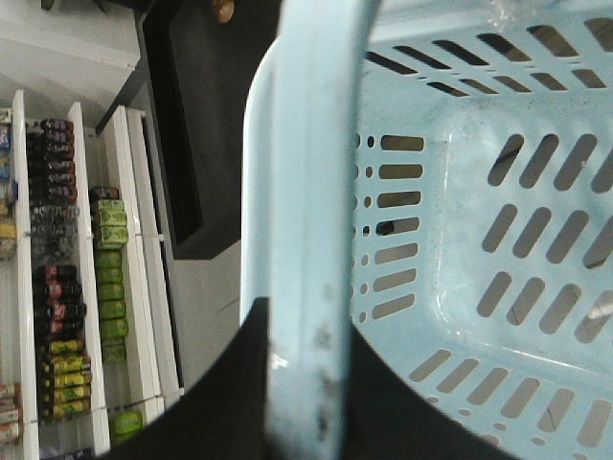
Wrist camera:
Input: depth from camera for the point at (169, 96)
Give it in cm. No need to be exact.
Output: 127 centimetres
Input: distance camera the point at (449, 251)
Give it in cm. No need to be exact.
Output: 31 centimetres
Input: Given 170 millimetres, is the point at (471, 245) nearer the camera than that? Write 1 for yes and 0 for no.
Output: 0
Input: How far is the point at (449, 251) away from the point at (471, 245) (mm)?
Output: 15 millimetres
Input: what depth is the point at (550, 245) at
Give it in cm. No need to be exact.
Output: 28 centimetres
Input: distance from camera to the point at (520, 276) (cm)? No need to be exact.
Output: 29 centimetres
